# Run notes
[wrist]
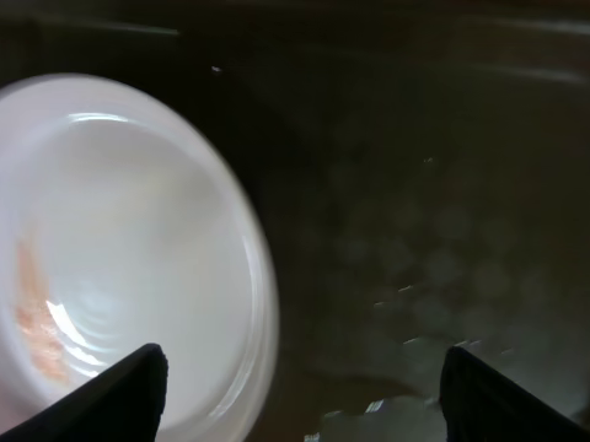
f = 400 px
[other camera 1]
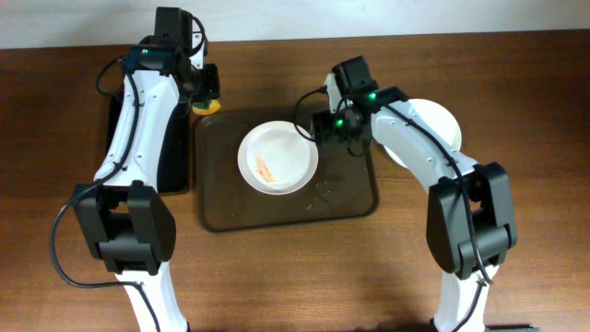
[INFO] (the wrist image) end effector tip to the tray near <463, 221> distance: 9.1 centimeters
